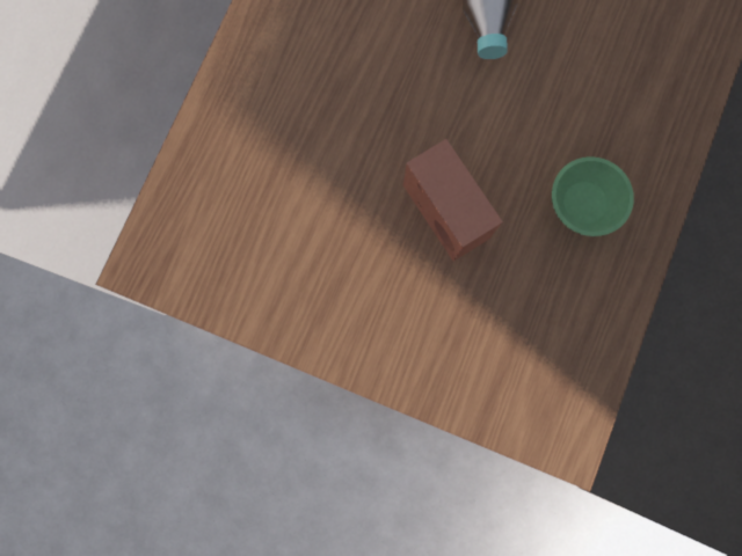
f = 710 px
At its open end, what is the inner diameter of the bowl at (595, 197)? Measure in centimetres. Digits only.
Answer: 7.3
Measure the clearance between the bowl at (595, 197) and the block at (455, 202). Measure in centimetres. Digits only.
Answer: 6.5
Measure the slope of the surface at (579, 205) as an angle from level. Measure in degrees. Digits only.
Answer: 0
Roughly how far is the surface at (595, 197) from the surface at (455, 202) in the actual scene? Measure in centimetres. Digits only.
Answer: 16.9
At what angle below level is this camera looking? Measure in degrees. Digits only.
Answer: 81
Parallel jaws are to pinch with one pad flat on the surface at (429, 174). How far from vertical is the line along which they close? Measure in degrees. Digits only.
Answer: 0
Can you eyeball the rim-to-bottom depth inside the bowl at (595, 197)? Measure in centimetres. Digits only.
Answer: 2.4
